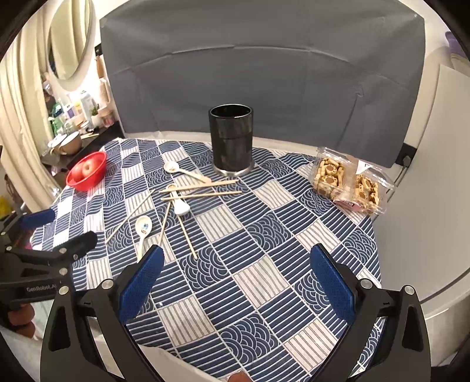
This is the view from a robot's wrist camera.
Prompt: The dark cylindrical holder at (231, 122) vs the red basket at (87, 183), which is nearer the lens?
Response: The dark cylindrical holder.

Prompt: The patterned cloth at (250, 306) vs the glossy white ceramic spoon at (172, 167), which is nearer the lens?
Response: The patterned cloth.

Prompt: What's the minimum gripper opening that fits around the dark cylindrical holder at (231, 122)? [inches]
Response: It's about 3.8 in across.

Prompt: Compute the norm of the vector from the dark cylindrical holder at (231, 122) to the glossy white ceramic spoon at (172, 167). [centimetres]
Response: About 22.8 cm apart.

